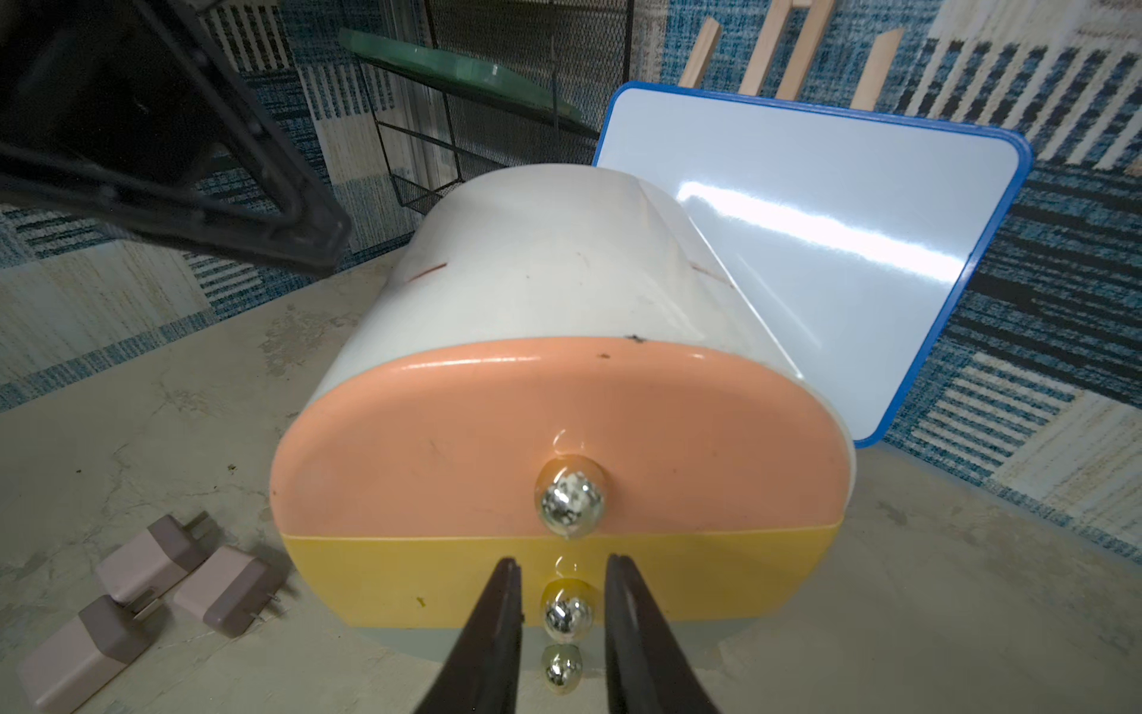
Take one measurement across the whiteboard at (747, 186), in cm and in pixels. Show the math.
True size ≈ 30.6 cm
Edges: (609, 110), (955, 300)
Size in the image = √((955 − 609)² + (300 − 110)²) = 395 px
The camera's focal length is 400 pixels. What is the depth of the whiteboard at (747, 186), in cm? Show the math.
Distance from the camera = focal length × true size / size in the image = 400 × 30.6 / 395 = 31.0 cm
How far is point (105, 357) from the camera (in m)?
0.507
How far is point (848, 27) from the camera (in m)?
0.320
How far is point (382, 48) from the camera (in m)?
0.424
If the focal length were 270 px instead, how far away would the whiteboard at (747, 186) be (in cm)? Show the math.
Distance from the camera = focal length × true size / size in the image = 270 × 30.6 / 395 = 20.9 cm
